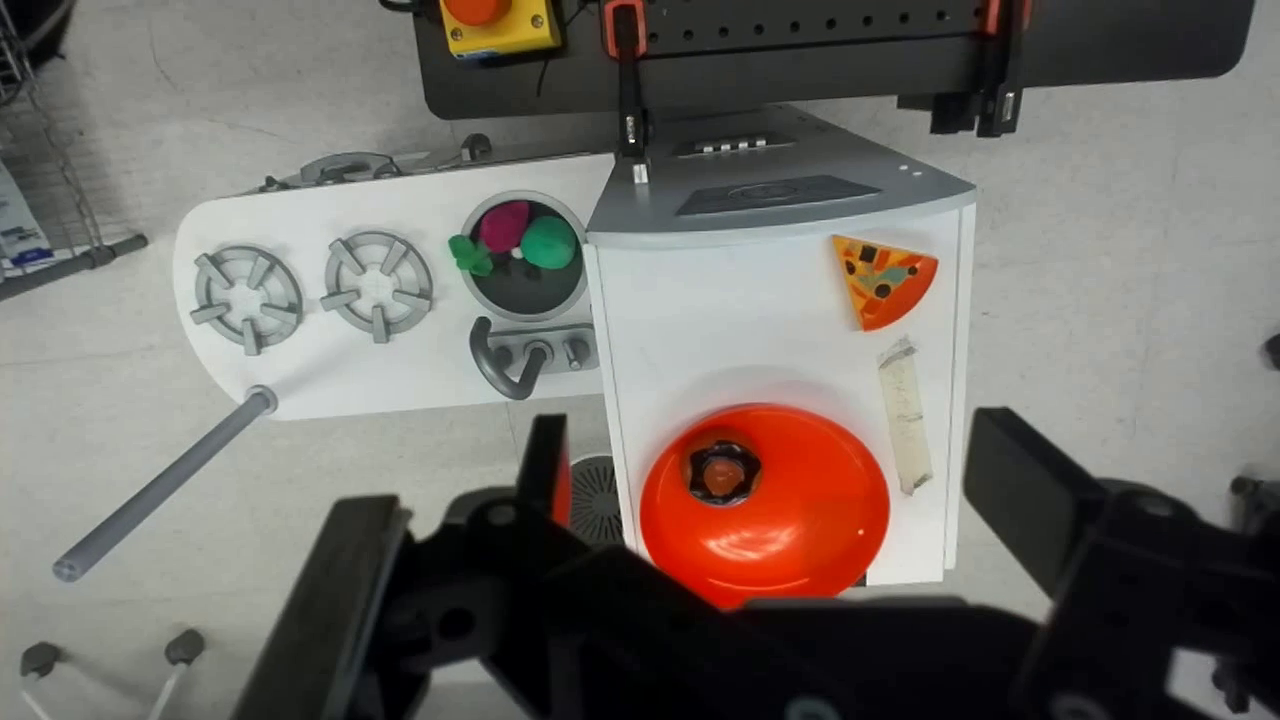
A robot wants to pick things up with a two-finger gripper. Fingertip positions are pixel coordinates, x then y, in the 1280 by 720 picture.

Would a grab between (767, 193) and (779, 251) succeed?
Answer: Yes

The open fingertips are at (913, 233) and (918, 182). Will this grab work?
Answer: No

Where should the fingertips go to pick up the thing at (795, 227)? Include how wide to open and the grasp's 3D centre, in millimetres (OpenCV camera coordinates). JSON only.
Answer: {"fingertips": [[771, 198], [774, 248]], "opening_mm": 33, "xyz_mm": [88, -88, 478]}

